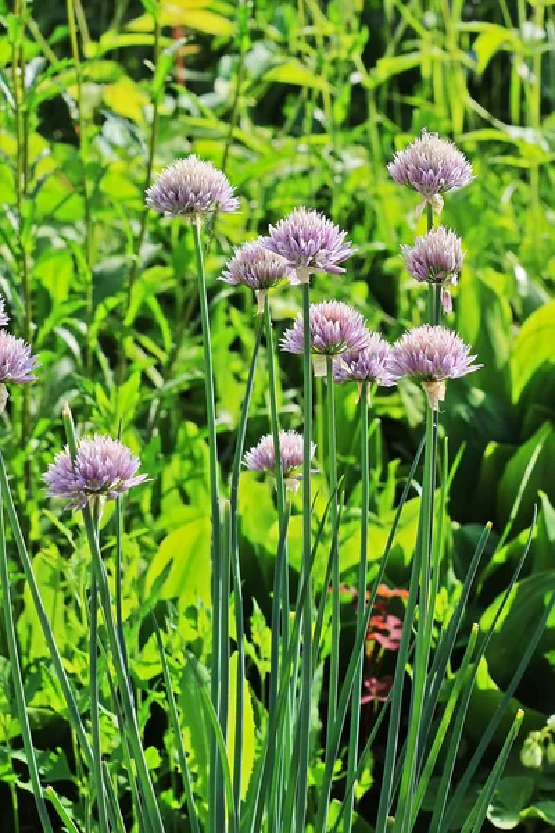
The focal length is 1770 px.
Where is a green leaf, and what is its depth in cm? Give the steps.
Location: (296, 75)
Opposite edges: (268, 70), (329, 85)
Span in the image = sqrt((329 - 268)^2 + (85 - 70)^2) = 63 px
True span ≈ 4.0 cm
Distance = focal length * true span / span in the image = 1770 * 4.0 / 63 = 112.4 cm
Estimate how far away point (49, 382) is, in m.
0.995
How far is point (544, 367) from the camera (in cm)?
105.7
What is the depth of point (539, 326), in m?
1.065
